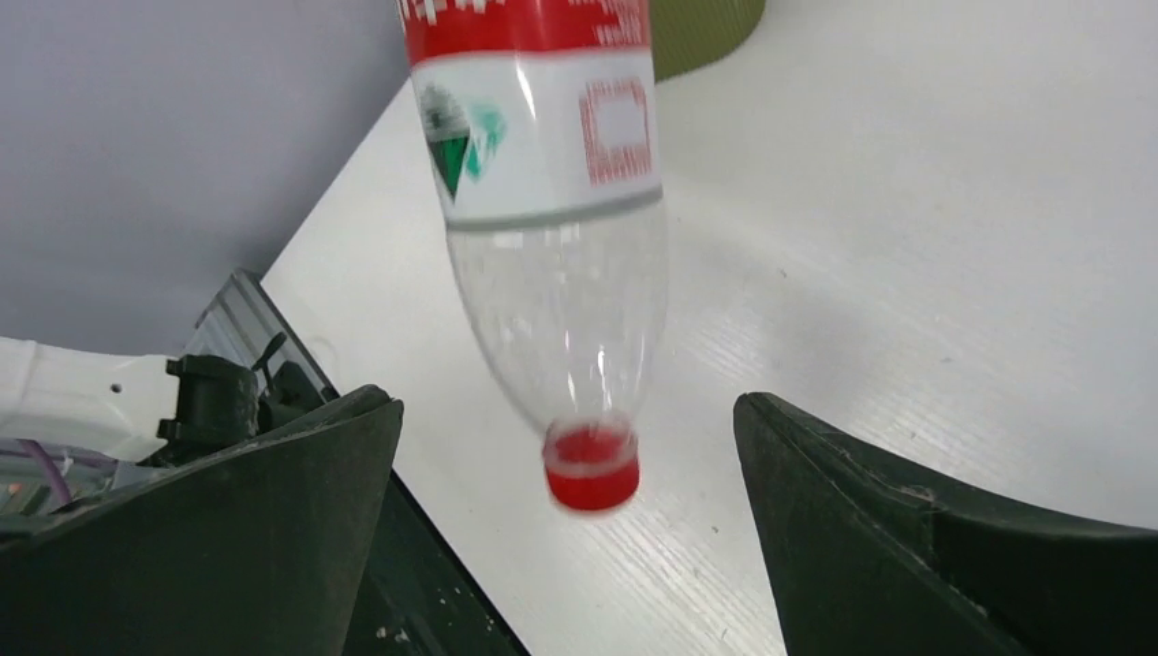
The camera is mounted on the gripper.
### which is nearer, the red label located at column 452, row 26 or the red cap
Answer in JSON.
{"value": "red label"}

### Compared to 6 centimetres, is the red cap wider? Answer in JSON.
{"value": false}

